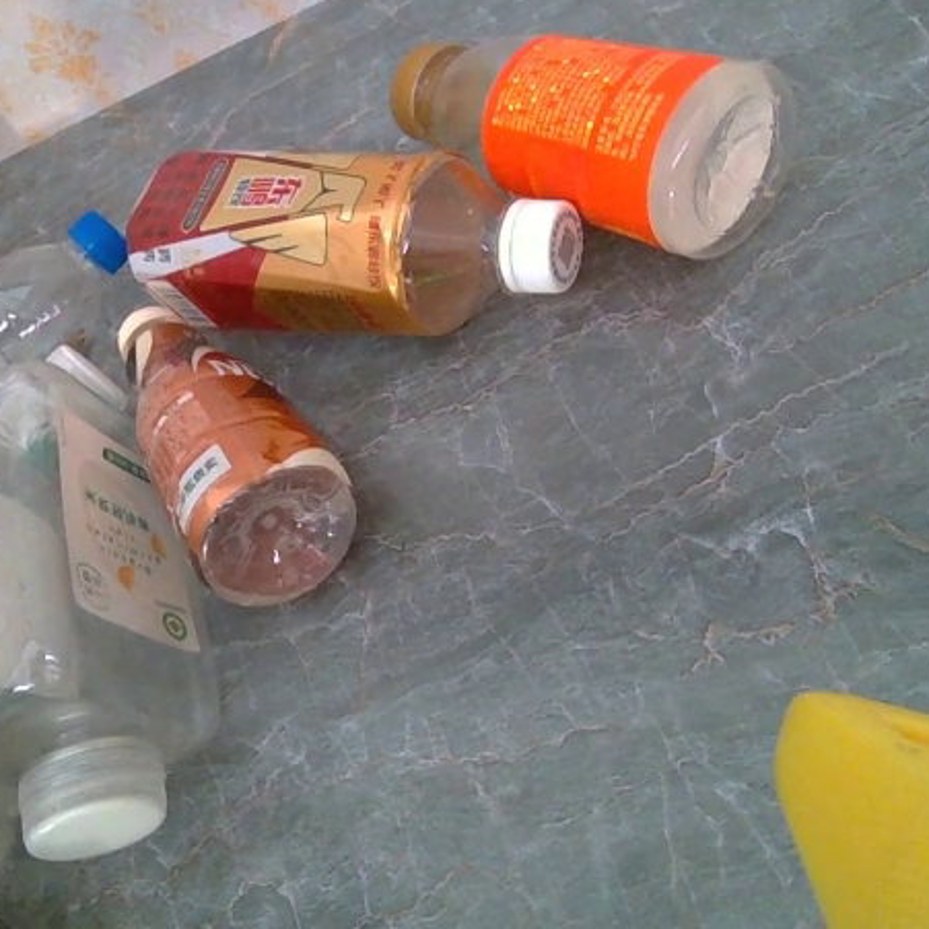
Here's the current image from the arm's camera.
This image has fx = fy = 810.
In the left-right direction, how far is the orange-labelled bottle at (x=610, y=114) from the fingers (centimeters)?
Answer:
right: 7.1 cm
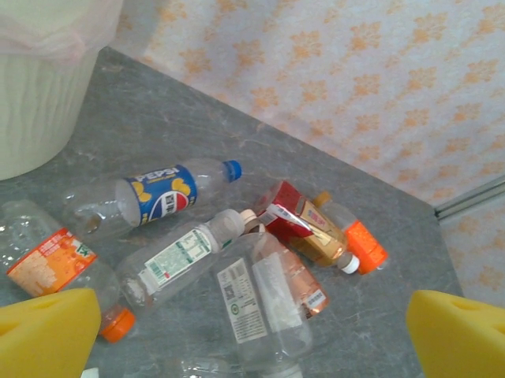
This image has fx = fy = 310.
In the left-right direction, how far is the plastic bottles at (x=162, y=197) from the fingers (centimeters)?
Answer:
left: 10.2 cm
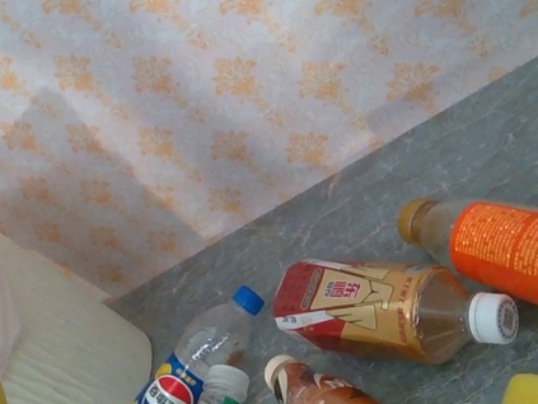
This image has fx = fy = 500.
In the left-right direction, how far is the orange bottle at (x=520, y=255) from the fingers (centimeters)?
Answer:
right: 15.5 cm
